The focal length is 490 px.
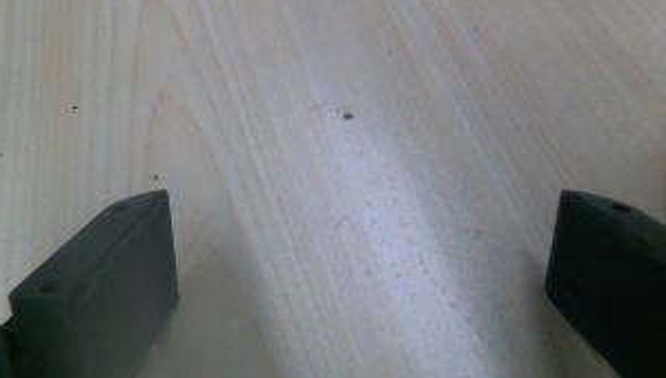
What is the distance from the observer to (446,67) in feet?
0.44

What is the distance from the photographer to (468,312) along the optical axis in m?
0.10

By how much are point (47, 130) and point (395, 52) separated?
95mm

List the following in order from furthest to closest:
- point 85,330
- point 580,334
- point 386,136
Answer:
point 386,136
point 580,334
point 85,330

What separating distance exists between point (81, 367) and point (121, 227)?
2.1 cm

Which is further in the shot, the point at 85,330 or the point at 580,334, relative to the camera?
the point at 580,334

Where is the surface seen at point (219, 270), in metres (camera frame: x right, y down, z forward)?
(-0.025, 0.018, 0.104)

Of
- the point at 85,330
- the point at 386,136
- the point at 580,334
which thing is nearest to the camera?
the point at 85,330

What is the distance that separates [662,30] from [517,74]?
0.05 metres

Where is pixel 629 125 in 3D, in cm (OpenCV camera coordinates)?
(7.6, -1.6, 12.6)

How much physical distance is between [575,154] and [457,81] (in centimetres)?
3.5

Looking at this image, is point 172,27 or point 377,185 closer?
point 377,185

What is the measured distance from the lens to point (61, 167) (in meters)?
0.12

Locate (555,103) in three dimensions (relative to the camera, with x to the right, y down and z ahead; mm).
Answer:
(58, -23, 129)

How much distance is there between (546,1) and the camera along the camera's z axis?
0.486ft

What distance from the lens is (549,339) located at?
99 mm

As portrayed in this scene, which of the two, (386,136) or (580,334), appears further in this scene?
(386,136)

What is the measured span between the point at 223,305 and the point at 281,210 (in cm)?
2.5

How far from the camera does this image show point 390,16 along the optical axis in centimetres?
14.4

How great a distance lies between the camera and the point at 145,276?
0.08 meters

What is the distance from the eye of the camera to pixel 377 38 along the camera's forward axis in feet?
0.46

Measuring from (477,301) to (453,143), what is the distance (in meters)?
0.04

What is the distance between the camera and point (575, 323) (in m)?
0.09
